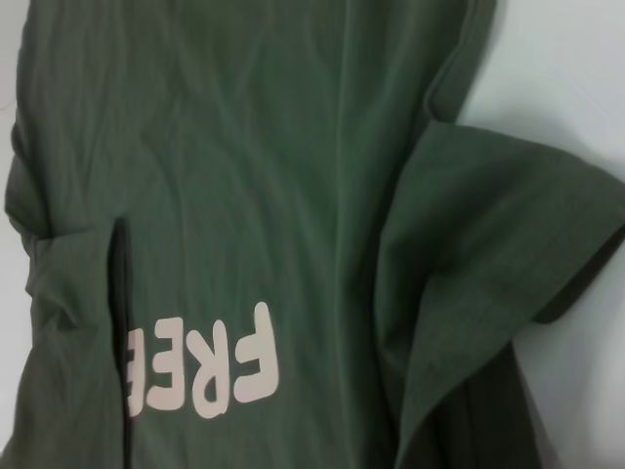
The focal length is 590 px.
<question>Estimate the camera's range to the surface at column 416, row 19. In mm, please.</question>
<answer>Around 242mm</answer>
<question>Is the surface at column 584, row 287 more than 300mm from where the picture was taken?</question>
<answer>No</answer>
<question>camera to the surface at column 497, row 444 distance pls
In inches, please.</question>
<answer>Around 7.9in</answer>
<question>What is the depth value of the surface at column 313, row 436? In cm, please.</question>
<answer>Around 26.2cm</answer>
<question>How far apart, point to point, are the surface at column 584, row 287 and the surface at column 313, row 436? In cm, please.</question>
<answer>Around 13.2cm</answer>
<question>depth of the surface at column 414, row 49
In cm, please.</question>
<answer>Around 24.1cm</answer>
